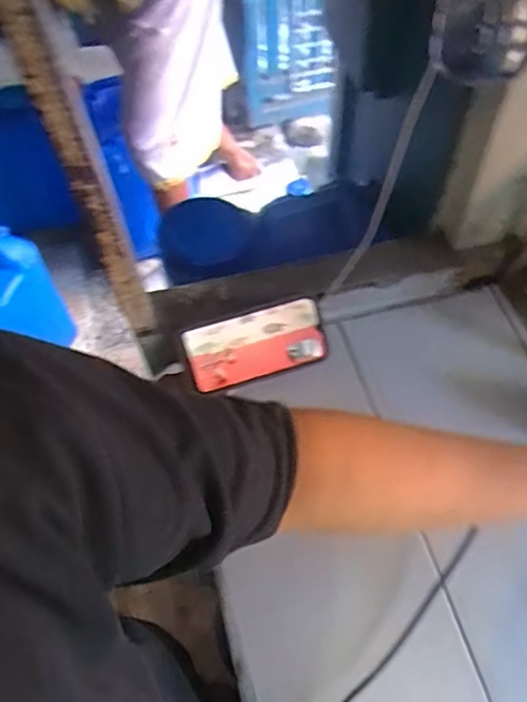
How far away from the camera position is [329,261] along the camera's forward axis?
66.6 cm

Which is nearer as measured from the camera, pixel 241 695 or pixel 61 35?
pixel 241 695

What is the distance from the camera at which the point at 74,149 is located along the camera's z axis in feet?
1.381

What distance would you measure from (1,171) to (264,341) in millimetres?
1020

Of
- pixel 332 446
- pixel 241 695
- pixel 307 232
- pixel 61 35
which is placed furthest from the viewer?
pixel 61 35

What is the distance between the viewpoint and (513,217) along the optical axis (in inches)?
25.98

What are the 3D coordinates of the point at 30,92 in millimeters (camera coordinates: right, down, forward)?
(-148, -164, 387)

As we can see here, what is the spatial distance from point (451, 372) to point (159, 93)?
2.998 ft

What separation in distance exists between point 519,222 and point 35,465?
0.640 meters

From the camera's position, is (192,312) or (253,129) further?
(253,129)

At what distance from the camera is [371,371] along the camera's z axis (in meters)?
0.642

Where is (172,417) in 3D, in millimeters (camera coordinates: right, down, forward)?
(-40, 30, 258)

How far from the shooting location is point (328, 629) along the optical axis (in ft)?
1.672

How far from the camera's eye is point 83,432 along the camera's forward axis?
20.3 cm

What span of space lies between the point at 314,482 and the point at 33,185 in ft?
4.161

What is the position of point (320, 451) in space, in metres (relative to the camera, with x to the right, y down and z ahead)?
(0.036, 0.063, 0.351)

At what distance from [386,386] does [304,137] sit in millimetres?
1646

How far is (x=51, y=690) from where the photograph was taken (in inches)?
7.09

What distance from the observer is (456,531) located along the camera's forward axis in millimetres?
518

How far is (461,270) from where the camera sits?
68.0cm

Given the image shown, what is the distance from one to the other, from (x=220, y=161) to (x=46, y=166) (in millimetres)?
609

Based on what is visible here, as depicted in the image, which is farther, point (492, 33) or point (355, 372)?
point (355, 372)

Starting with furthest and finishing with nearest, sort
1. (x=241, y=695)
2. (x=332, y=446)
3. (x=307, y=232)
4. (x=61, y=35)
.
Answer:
(x=61, y=35), (x=307, y=232), (x=241, y=695), (x=332, y=446)
